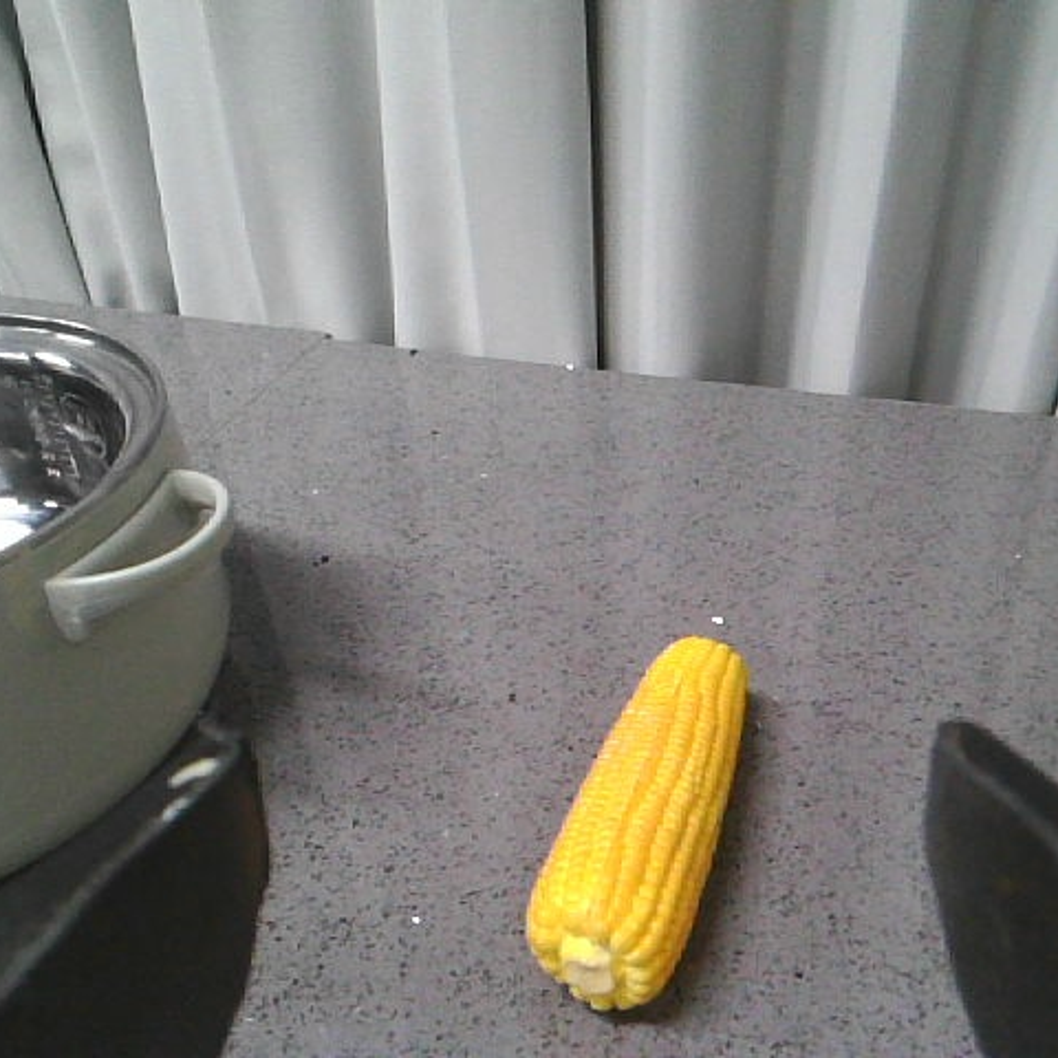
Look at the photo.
distance between the pot at (54, 589) and the corn at (622, 876) (inches)	7.8
the corn real width (inches)	1.9
